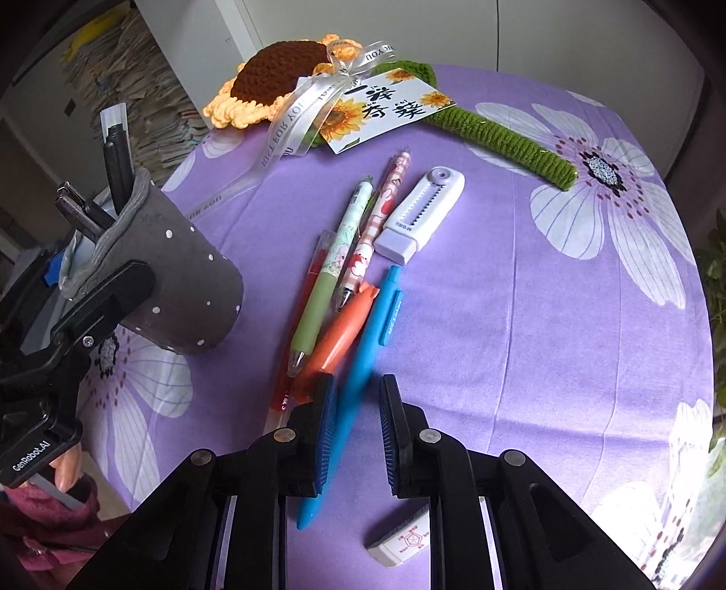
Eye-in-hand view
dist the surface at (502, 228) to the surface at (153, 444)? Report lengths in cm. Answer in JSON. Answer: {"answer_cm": 27.4}
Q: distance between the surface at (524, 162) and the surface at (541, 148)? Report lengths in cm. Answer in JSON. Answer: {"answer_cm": 1.9}
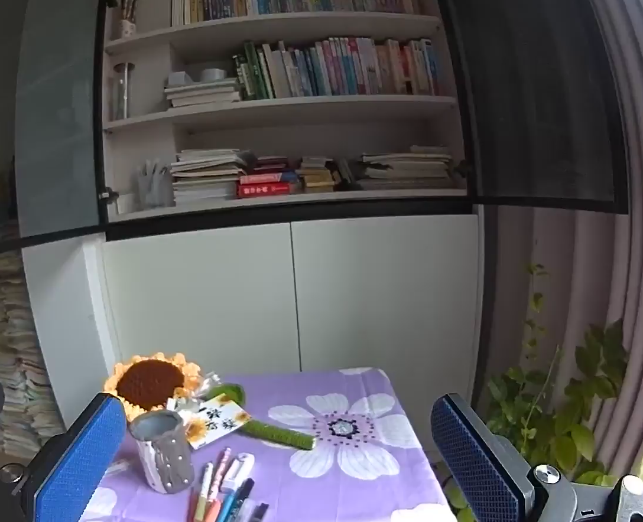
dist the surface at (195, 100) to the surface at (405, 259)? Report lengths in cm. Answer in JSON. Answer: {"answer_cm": 71.9}
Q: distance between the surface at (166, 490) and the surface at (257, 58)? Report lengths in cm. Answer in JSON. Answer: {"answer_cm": 111.3}
